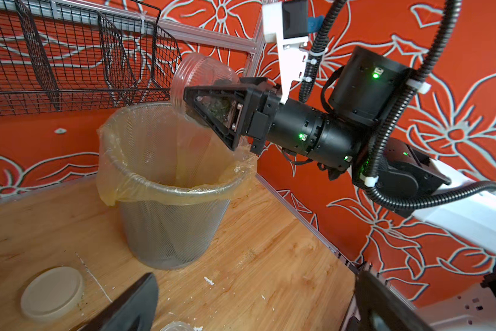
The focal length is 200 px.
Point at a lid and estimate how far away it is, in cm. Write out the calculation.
Pixel: (52, 294)
Edges: (39, 275), (65, 313)
Size in the image = √((65 − 39)² + (313 − 275)²) = 46 px
True size ≈ 8.9 cm
Distance = focal length × true size / size in the image = 200 × 8.9 / 46 = 38.7 cm
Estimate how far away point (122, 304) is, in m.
0.074
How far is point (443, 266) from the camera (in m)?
0.570
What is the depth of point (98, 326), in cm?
6.5
